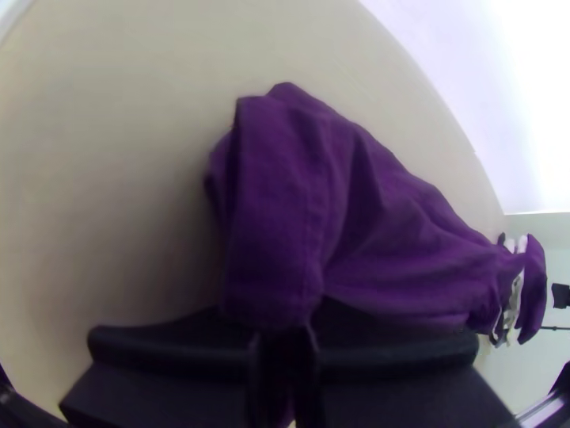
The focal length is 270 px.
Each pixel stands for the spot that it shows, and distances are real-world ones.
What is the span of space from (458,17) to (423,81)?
119 millimetres

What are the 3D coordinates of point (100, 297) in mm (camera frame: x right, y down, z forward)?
(-78, 35, 93)

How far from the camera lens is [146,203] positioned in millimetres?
109

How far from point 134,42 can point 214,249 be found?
11.5cm

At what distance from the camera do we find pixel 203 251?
0.124 m

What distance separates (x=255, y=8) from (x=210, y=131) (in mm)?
104

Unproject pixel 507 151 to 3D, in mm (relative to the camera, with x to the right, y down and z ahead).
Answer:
(537, -153, 483)

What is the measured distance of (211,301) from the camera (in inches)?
4.89

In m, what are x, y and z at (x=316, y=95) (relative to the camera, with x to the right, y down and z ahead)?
(0.022, -0.082, 0.176)

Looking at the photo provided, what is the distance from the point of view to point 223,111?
13.4 cm

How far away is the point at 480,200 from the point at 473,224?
0.335ft

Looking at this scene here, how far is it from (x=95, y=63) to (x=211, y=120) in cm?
6.9

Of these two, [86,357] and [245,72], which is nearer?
[86,357]

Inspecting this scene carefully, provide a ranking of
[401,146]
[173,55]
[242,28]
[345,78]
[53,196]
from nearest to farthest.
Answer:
[53,196], [173,55], [242,28], [345,78], [401,146]

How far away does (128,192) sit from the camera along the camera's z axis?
0.341 ft

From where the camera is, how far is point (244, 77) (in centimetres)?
14.2

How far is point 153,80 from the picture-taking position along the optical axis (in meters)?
0.111

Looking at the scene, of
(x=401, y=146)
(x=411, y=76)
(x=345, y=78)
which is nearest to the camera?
(x=345, y=78)

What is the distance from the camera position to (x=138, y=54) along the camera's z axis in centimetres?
10.5

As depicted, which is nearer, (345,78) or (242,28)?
(242,28)

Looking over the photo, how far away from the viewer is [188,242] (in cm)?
11.9

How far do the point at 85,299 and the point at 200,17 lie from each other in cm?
16.1
